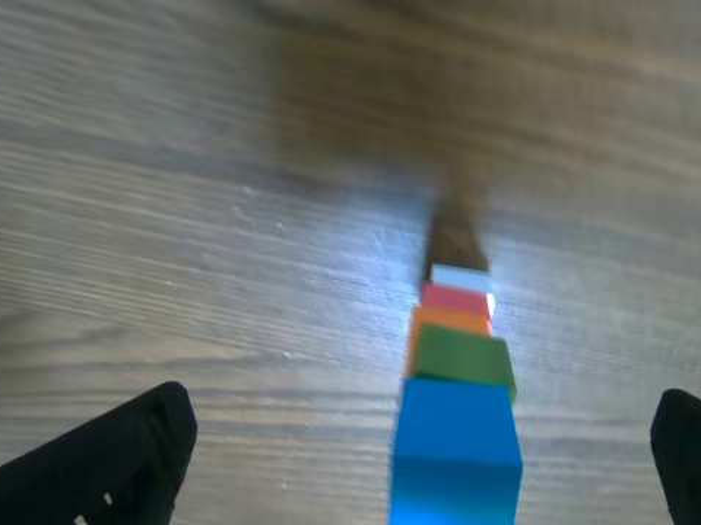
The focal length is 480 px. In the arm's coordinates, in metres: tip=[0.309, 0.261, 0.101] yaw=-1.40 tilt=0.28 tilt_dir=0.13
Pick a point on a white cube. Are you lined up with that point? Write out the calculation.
White cube: at (462, 276)
Spot straight below the gripper: (434, 310)
Offset right in the picture ≈ 0.010 m
Offset up in the picture ≈ -0.011 m, ignoring height (the point only appears above the landing spot because of the viewpoint)
Picture right, in the arm's axes = (cos(yaw), sin(yaw)) = (cos(-1.40), sin(-1.40)) = (0.170, -0.985)
Picture up, in the arm's axes = (-sin(yaw), cos(yaw)) = (0.985, 0.170)
Move = offset right · picture right + offset up · picture up = 0.010 · (0.170, -0.985) + (-0.011) · (0.985, 0.170) = (-0.009, -0.012) m
New position = tip + move = (0.309, 0.261) + (-0.009, -0.012) = (0.300, 0.249) m
Length of the move = √((-0.009)² + (-0.012)²) = 0.015 m
Lined up (within 0.02 m)? 0.015 < 0.02, so yes
